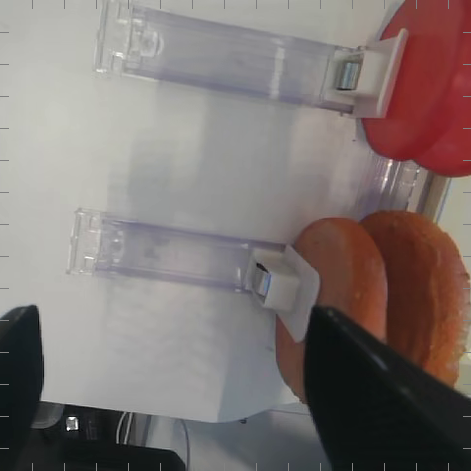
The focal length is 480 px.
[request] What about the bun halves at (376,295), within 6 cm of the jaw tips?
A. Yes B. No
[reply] B. No
